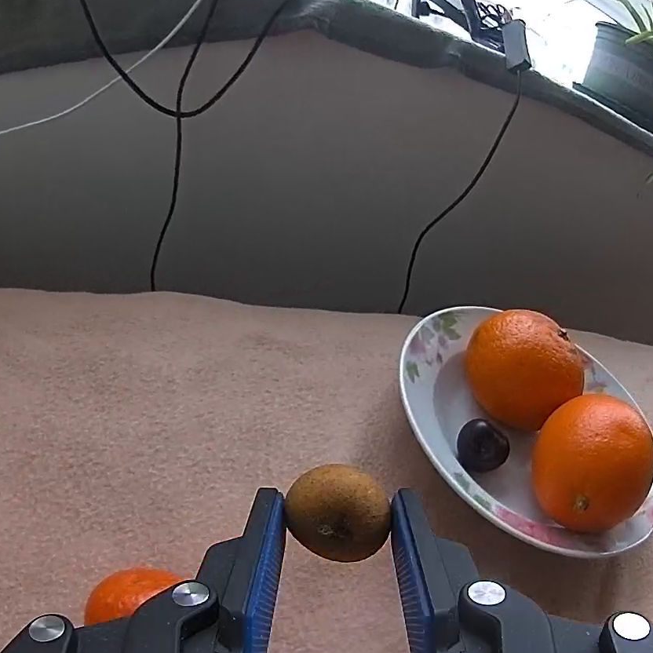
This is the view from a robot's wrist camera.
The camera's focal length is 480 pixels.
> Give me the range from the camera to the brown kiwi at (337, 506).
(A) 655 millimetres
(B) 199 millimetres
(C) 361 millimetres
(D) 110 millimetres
D
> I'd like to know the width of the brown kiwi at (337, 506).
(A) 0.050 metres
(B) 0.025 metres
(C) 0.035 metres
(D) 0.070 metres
B
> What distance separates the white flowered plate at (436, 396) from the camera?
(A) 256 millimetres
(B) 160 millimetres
A
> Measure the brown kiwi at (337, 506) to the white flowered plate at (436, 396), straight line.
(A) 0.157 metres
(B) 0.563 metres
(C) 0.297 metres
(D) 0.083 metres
A
